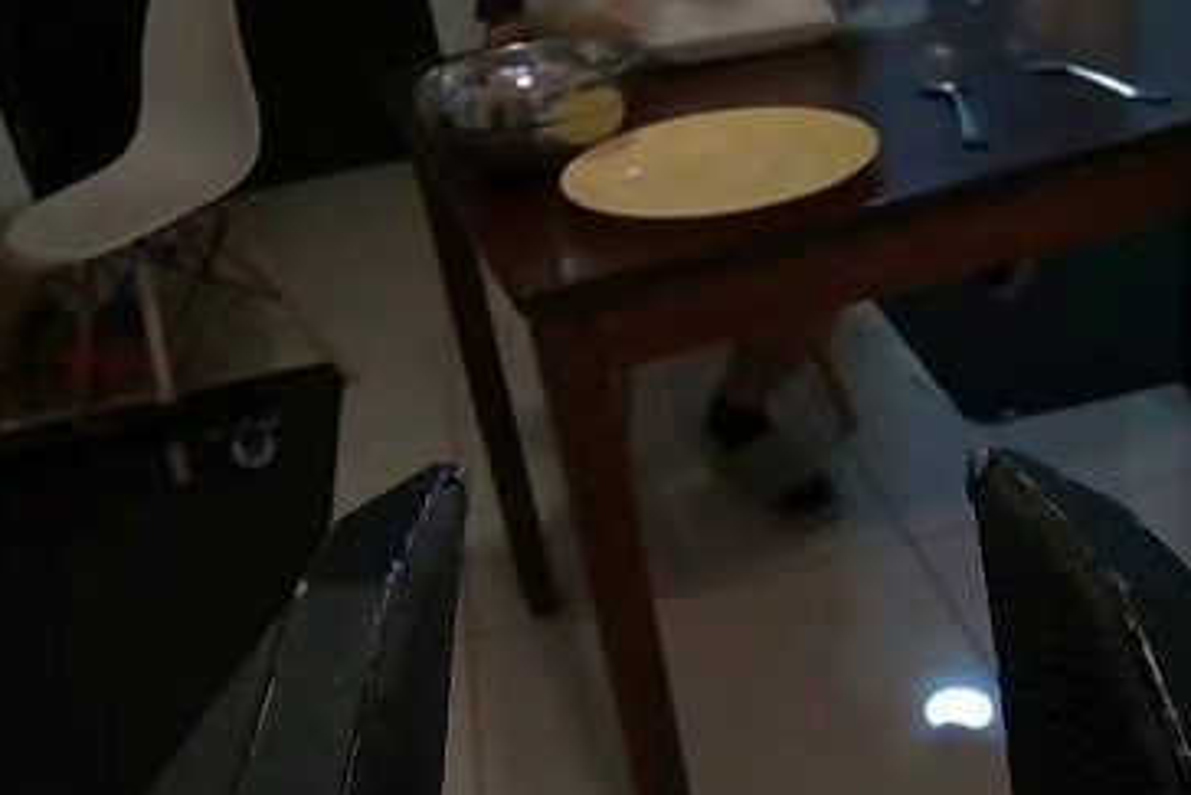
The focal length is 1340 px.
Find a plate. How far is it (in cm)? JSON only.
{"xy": [744, 158], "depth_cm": 90.2}
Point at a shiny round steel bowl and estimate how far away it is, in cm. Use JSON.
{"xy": [518, 106], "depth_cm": 93.3}
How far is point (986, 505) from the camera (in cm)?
11.1
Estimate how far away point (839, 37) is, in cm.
114.9
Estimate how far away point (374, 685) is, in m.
0.082
